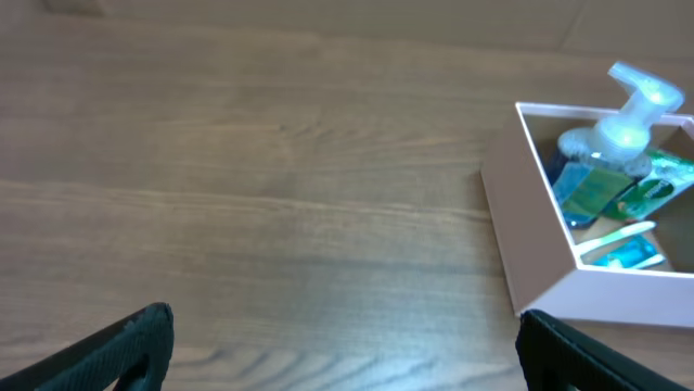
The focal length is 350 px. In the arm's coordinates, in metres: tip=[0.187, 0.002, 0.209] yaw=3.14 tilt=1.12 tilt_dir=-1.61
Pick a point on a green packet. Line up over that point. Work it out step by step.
Green packet: pixel (668, 179)
Spot straight below the gripper: below the picture
Offset right in the picture: about 0.320 m
Offset up in the picture: about 0.191 m
Picture right, in the arm's axes = (cos(yaw), sin(yaw)) = (cos(3.14), sin(3.14)) = (-1.000, 0.002)
Picture up, in the arm's axes = (-sin(yaw), cos(yaw)) = (-0.002, -1.000)
Move = offset right * picture right + offset up * picture up = 0.320 * (-1.000, 0.002) + 0.191 * (-0.002, -1.000) = (-0.320, -0.190) m
Goal = tip + move = (0.187, 0.002) + (-0.320, -0.190) = (-0.133, -0.188) m
Distance to move = sqrt((-0.320)^2 + (-0.190)^2) = 0.372 m
Lined up before the move (within 0.02 m)? 0.372 >= 0.02, so no
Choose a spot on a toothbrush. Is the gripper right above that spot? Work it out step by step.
Toothbrush: pixel (637, 228)
Spot straight below the gripper: below the picture
Offset right in the picture: about 0.330 m
Offset up in the picture: about 0.178 m
Picture right, in the arm's axes = (cos(yaw), sin(yaw)) = (cos(3.14), sin(3.14)) = (-1.000, 0.002)
Picture up, in the arm's axes = (-sin(yaw), cos(yaw)) = (-0.002, -1.000)
Move = offset right * picture right + offset up * picture up = 0.330 * (-1.000, 0.002) + 0.178 * (-0.002, -1.000) = (-0.330, -0.177) m
Goal = tip + move = (0.187, 0.002) + (-0.330, -0.177) = (-0.143, -0.175) m
Distance to move = sqrt((-0.330)^2 + (-0.177)^2) = 0.374 m
Lined up (within 0.02 m)? 0.374 >= 0.02, so no
